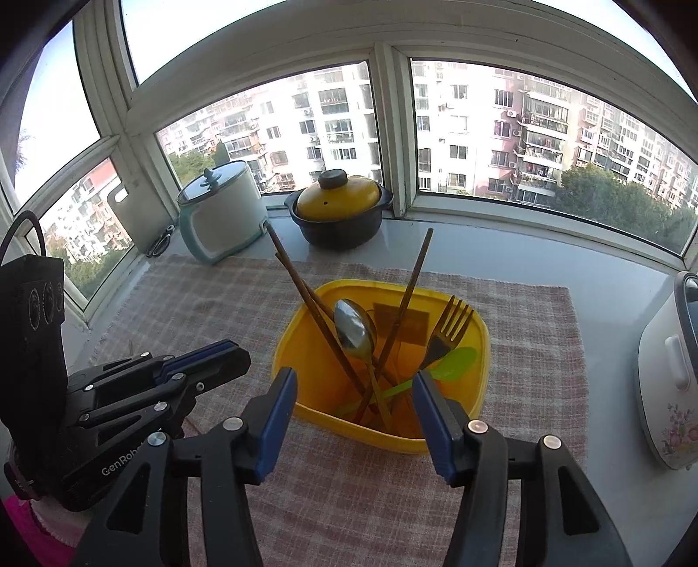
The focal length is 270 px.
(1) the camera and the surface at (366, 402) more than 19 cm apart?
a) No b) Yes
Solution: b) Yes
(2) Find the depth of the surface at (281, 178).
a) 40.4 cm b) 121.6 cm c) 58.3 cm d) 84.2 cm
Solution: c) 58.3 cm
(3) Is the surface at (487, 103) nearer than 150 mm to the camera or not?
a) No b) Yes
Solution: a) No
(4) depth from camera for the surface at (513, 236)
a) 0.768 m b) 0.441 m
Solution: b) 0.441 m
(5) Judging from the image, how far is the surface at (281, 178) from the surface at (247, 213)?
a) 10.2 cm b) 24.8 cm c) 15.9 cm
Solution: c) 15.9 cm
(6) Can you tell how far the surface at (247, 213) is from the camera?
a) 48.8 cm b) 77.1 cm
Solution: a) 48.8 cm
